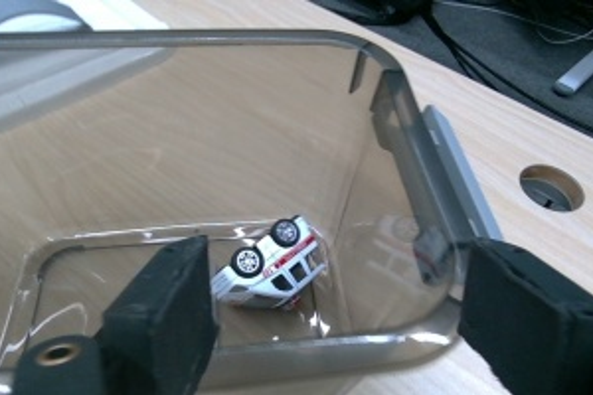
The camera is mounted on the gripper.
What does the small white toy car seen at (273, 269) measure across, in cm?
Looks like 3.6 centimetres.

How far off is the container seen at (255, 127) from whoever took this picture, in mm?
242 millimetres from the camera.

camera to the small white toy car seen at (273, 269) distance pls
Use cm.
Roughly 23.0 centimetres from the viewpoint.

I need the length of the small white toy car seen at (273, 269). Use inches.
Maybe 2.3 inches.

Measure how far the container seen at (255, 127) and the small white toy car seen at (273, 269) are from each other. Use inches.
About 3.2 inches, straight-line.

